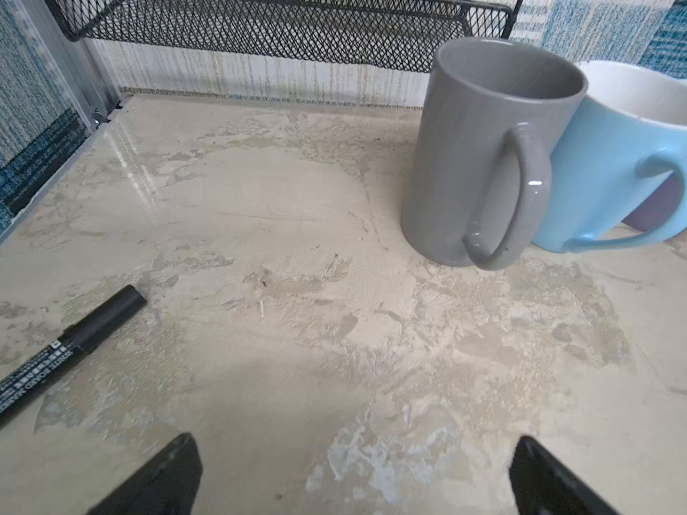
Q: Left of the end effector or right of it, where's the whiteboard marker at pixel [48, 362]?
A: Left
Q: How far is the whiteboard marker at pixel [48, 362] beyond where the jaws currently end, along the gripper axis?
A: ~0.064 meters
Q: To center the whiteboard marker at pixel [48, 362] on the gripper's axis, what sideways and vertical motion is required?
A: Left: 0.155 meters, down: 0.022 meters
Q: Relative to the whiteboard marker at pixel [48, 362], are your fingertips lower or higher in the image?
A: Lower
